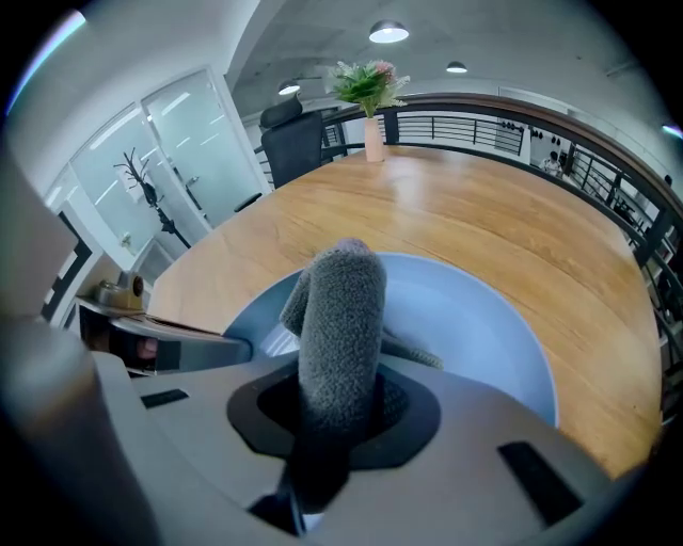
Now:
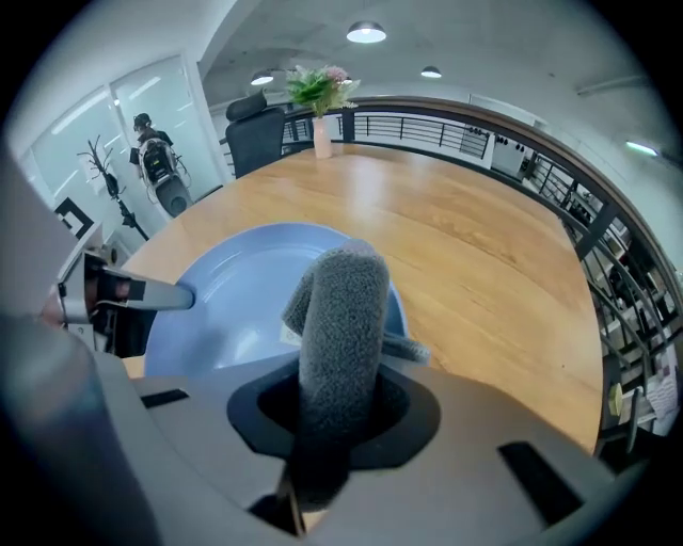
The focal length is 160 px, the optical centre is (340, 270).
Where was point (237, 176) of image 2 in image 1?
[276, 185]
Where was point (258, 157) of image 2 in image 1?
[297, 164]
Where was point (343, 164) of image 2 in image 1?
[401, 168]
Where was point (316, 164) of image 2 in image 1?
[369, 169]
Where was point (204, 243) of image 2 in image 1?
[251, 264]
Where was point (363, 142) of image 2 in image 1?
[409, 143]
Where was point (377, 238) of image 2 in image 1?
[483, 269]
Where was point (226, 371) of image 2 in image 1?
on the gripper
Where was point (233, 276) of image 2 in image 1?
hidden
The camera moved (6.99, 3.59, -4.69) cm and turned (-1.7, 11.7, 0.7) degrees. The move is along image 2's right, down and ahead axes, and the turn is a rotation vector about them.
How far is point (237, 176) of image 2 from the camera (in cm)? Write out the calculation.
Same point in image 1: (276, 185)
Lens distortion: too large to triangulate
Depth ≈ 103.2 cm
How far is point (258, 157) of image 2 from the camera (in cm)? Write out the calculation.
Same point in image 1: (297, 164)
Lens distortion: too large to triangulate
Depth ≈ 91.8 cm
